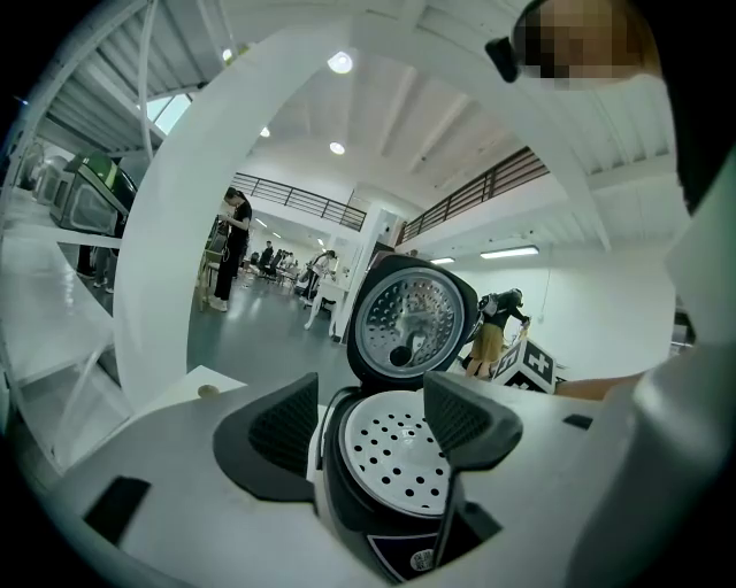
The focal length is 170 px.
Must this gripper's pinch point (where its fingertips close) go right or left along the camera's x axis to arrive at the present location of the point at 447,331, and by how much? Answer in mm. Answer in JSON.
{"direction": "right", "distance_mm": 155}

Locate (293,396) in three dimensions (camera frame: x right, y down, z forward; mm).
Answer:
(-34, 46, 65)

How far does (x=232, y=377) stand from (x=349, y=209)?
5924mm

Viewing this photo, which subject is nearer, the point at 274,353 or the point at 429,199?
the point at 274,353

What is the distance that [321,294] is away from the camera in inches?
102.38

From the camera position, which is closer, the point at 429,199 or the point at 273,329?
the point at 273,329

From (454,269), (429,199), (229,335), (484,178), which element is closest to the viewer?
(229,335)

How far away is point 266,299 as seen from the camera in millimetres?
3160

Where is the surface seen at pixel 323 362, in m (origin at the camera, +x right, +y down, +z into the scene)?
(-0.548, 0.798, 1.826)

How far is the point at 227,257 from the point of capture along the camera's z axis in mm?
1739

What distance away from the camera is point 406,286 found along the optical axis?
0.31 metres

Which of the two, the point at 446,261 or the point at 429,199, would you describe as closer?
the point at 446,261

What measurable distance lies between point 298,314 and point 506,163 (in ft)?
15.00

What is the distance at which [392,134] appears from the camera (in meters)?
4.12

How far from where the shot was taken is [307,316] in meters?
3.13

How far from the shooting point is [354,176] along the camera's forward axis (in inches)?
211.80

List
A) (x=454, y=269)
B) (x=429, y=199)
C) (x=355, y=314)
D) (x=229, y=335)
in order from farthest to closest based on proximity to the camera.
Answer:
(x=429, y=199)
(x=454, y=269)
(x=229, y=335)
(x=355, y=314)

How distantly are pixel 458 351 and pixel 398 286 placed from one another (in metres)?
0.21

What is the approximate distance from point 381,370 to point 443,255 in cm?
465.4

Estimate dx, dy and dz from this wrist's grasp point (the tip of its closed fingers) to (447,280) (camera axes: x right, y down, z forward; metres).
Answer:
(0.138, -0.074, 0.209)

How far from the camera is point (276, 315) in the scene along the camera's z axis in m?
2.59

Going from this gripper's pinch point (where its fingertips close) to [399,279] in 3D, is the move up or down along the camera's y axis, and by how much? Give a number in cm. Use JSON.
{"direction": "up", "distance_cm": 7.5}

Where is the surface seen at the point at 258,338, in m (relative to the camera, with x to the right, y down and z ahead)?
(-1.307, 0.536, 1.736)

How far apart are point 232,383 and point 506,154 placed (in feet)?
18.68

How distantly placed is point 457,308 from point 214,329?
221.6 cm

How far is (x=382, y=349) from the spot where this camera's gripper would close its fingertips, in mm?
227

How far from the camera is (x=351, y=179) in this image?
5419 mm
